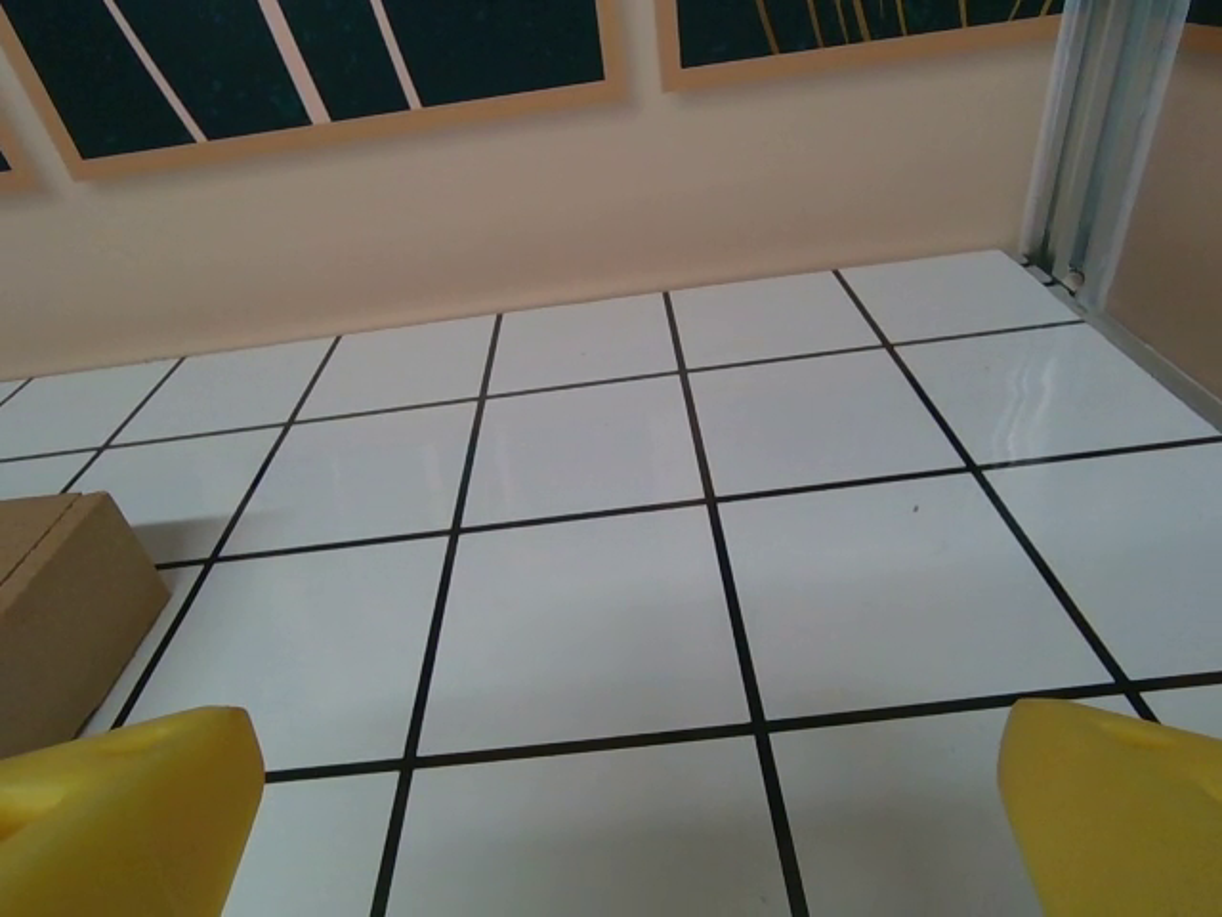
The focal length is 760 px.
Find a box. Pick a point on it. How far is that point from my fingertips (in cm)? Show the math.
Where the fingertips would meet: pixel (627, 744), depth ≈ 9.3 cm
Box: pixel (58, 612), depth ≈ 23.2 cm
Ahead = object depth − fingertip depth = 23.2 − 9.3 = 13.9 cm
Right of the fingertips ≈ -17.4 cm
Down from the fingertips ≈ 1.1 cm
Straight-line distance = √(ahead² + right² + down²) = √(13.9² + (-17.4)² + 1.1²) = 22.3 cm
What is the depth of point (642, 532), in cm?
27.9
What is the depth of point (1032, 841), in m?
0.086
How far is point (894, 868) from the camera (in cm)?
17.4
